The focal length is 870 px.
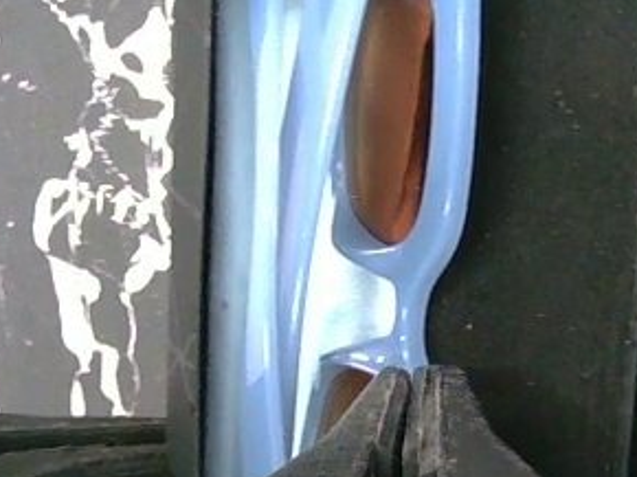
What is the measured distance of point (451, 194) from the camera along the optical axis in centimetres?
14.9

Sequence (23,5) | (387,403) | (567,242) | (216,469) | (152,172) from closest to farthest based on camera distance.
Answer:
(387,403) → (567,242) → (216,469) → (152,172) → (23,5)

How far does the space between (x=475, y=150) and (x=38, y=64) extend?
0.465ft

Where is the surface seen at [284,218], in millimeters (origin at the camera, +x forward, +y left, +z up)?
(160, 6, 3)

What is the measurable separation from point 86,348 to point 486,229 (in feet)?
0.424

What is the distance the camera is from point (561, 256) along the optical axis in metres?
0.146

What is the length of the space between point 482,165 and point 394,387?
0.154ft

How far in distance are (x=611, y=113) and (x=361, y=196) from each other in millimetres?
47

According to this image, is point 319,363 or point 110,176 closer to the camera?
point 319,363

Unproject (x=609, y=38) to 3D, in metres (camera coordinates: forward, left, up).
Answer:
(0.141, -0.049, 0.034)

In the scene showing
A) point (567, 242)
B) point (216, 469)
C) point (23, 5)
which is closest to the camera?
point (567, 242)

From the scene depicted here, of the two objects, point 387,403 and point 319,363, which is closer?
point 387,403

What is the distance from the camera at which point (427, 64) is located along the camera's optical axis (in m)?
0.151

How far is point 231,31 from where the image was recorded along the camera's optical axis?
0.536ft

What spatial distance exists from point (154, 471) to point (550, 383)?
3.35 inches

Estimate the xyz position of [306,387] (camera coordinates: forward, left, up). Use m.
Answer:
(0.161, 0.002, -0.028)

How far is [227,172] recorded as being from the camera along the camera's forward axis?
164mm

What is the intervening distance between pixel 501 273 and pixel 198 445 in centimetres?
6.6

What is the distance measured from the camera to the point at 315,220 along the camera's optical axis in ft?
0.516

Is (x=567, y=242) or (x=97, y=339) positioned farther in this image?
(x=97, y=339)

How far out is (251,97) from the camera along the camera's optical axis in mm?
164

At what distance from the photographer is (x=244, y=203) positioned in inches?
6.43

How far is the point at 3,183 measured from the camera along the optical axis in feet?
0.854
